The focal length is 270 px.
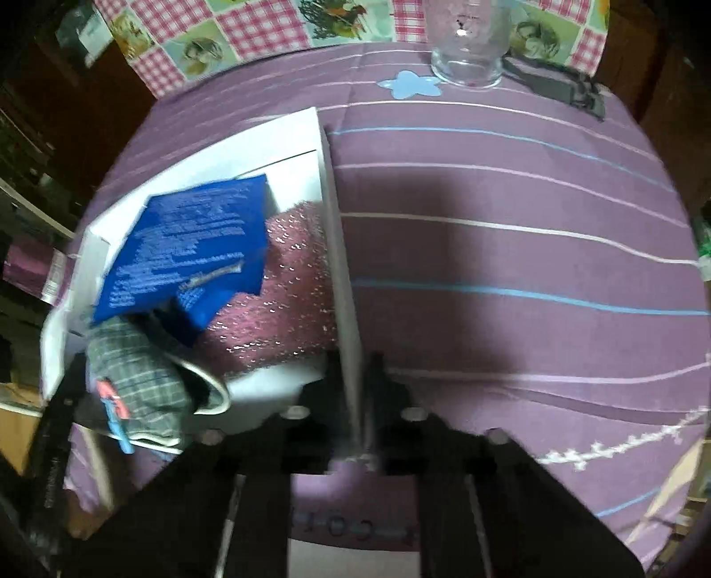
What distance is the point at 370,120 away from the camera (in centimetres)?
19.1

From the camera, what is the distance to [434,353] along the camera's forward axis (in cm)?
12.5

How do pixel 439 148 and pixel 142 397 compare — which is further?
pixel 439 148

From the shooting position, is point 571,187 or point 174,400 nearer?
point 174,400

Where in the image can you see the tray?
[331,214]

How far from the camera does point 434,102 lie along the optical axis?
0.612 ft

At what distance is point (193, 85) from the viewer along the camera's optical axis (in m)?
0.333

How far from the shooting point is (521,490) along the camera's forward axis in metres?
0.044

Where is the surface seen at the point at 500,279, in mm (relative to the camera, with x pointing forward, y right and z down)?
(129, 78, -7)

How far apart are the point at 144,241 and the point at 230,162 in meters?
0.105

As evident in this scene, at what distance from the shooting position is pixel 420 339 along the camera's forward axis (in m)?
0.129

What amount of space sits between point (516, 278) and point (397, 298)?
2.61 inches

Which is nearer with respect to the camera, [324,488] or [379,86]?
[324,488]

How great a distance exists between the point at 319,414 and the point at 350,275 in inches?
3.29

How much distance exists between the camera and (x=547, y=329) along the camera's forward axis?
0.377ft

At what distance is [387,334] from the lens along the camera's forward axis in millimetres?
133

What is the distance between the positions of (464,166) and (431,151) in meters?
0.026

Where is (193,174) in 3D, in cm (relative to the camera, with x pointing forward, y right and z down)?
(19.4, -13.9, -10.4)
